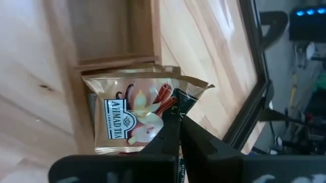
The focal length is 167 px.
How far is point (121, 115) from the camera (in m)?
0.105
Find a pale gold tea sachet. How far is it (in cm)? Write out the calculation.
Location: (129, 114)
Edge pixels: (94, 116), (196, 101)
Apparent span = √((196 − 94)² + (116 − 101)²) = 103 px
True span ≈ 6.5 cm
Depth = focal length × true span ÷ apparent span = 167 × 6.5 ÷ 103 = 10.5 cm
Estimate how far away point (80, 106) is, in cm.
16.3
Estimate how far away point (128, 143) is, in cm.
10.9
